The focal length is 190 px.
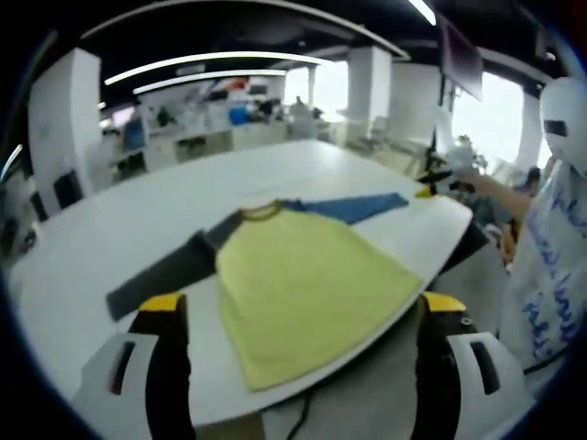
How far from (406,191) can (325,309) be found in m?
0.622

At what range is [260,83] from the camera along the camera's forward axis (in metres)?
4.632

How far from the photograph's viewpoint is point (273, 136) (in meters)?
2.538

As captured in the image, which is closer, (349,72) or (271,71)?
(349,72)

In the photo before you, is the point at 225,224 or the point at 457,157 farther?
the point at 225,224

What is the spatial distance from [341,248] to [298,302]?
169mm

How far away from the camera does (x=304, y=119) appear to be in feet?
7.852

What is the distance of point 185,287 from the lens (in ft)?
1.053

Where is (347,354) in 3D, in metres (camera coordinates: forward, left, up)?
(0.233, -0.070, -0.210)

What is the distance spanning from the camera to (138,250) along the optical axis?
1.254 feet

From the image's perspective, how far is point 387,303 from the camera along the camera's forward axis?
30.5cm

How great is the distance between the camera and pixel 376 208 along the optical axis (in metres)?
0.585

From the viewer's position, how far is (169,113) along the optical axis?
4.195 m

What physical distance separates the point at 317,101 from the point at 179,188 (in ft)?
17.327

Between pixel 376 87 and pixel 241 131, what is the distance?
10.874 feet

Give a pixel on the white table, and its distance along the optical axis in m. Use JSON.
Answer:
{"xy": [137, 220], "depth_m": 0.493}

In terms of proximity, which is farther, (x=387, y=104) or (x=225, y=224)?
(x=387, y=104)

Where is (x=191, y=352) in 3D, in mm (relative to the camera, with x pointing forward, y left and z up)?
(213, 171, -216)
